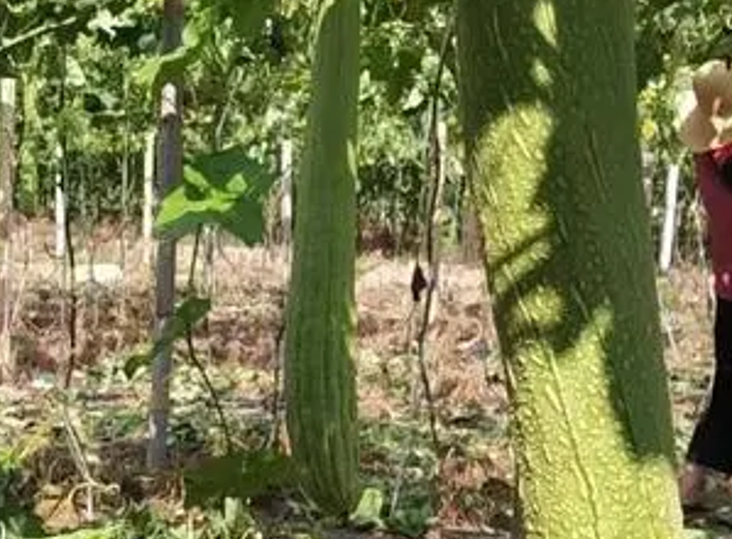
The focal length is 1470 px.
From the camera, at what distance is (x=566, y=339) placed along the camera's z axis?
80cm

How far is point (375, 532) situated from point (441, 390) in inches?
131

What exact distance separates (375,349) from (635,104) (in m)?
9.92

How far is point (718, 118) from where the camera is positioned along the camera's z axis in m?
4.53

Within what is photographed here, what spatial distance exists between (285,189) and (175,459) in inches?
302

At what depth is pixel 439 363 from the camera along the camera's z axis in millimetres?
9539

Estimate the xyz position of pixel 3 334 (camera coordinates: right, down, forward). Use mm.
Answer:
(-2046, 369, 8316)

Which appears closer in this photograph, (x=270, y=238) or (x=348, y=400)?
(x=348, y=400)

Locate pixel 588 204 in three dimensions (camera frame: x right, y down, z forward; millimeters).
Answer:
(121, -35, 799)

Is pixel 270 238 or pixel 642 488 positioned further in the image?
pixel 270 238

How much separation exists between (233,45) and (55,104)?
15.5ft

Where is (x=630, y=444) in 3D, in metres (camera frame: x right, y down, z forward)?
(0.14, 0.09, 0.79)

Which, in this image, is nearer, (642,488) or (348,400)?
(642,488)

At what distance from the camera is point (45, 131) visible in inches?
458

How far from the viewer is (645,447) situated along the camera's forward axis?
0.79 meters

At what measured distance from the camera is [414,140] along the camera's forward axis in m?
16.4

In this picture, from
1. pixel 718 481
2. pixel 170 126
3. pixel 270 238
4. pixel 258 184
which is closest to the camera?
pixel 258 184

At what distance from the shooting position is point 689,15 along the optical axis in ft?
13.5

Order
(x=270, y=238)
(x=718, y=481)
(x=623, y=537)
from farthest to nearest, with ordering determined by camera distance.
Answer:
(x=270, y=238), (x=718, y=481), (x=623, y=537)

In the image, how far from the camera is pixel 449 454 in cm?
631

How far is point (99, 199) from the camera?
2214 cm

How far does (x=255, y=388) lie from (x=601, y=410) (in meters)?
8.08

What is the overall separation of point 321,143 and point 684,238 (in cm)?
1738
